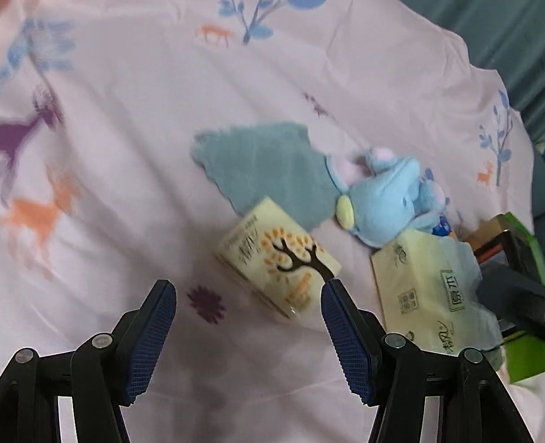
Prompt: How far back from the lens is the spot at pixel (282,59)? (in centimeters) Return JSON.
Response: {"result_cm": 38.4}

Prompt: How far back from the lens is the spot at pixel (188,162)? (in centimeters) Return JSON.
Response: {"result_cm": 21.4}

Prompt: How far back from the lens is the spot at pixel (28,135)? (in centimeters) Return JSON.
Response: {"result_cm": 14.6}

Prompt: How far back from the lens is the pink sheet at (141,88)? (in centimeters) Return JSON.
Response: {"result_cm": 23.0}

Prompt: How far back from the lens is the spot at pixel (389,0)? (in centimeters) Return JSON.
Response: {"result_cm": 38.6}

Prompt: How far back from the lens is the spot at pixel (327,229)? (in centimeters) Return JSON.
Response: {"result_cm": 24.9}

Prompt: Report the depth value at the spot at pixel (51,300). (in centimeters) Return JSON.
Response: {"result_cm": 12.2}

